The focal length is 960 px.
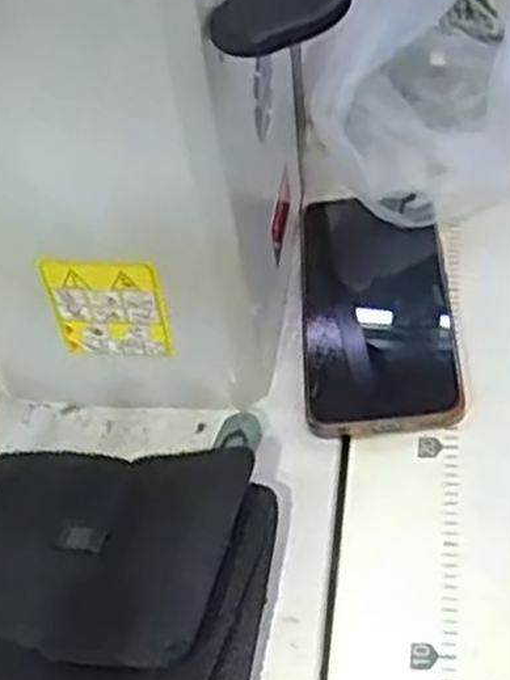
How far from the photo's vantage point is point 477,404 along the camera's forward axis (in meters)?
0.45

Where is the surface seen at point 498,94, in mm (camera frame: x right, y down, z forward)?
(146, -147, 563)

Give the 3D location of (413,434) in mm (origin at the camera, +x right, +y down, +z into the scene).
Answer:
(75, 44, 448)

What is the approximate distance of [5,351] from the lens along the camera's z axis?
46.3cm

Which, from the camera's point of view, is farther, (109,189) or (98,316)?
(98,316)

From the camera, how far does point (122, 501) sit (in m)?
0.43

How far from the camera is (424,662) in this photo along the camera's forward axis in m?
0.38

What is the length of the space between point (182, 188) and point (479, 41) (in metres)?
0.30

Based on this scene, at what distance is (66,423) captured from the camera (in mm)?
479

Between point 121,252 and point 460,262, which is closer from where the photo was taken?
point 121,252

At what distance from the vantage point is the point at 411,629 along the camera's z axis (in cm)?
39.2

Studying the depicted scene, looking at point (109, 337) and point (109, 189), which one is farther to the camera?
point (109, 337)

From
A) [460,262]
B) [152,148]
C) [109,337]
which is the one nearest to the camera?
[152,148]

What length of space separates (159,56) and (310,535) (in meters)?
0.22

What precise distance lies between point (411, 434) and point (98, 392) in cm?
15.1

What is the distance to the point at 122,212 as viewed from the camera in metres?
0.38

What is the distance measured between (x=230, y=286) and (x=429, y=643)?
171 millimetres

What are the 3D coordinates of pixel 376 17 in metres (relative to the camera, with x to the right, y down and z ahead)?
(0.064, -0.170, 0.498)

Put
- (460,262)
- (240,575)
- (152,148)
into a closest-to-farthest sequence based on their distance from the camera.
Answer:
(152,148) < (240,575) < (460,262)

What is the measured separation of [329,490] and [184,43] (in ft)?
0.71

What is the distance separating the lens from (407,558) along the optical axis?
41.5 cm

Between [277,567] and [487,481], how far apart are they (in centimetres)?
10.2

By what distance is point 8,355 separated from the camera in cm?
46.3
